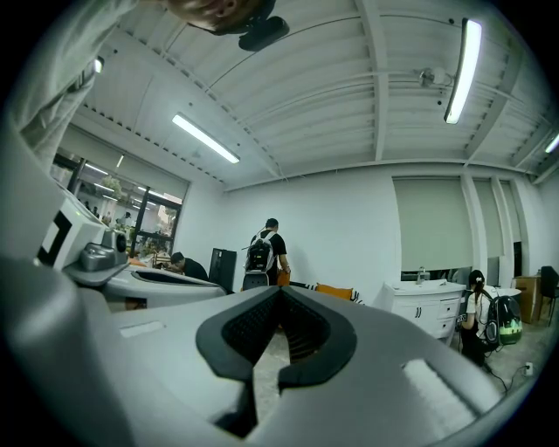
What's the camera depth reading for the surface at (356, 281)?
around 1.66 meters
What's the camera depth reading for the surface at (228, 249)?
around 3.02 meters
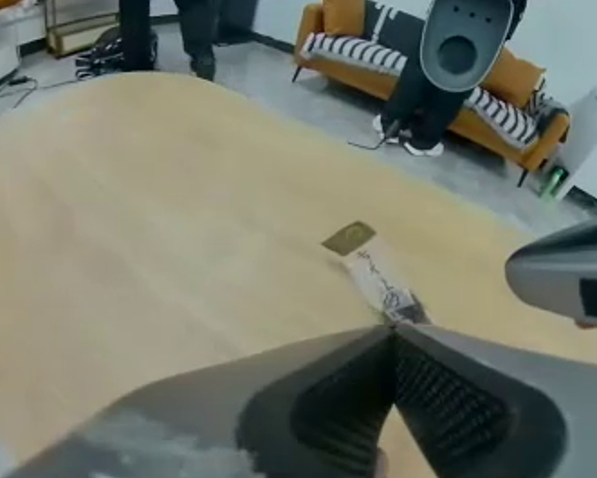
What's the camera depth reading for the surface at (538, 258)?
around 0.10 meters
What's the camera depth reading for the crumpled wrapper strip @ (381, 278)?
around 0.24 meters
